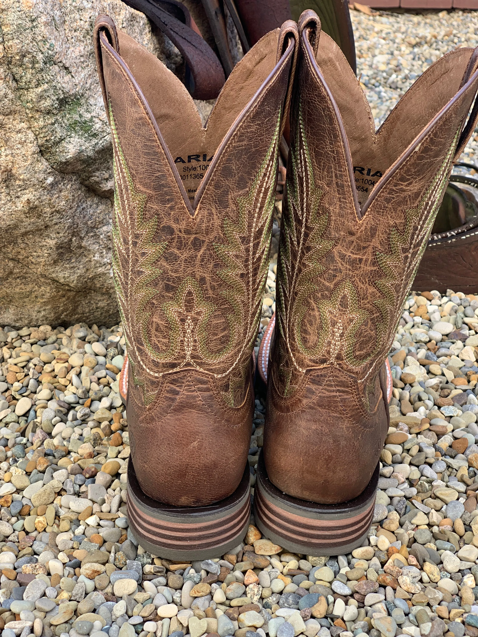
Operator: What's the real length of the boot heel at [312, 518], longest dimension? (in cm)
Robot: Roughly 7 cm at its longest.
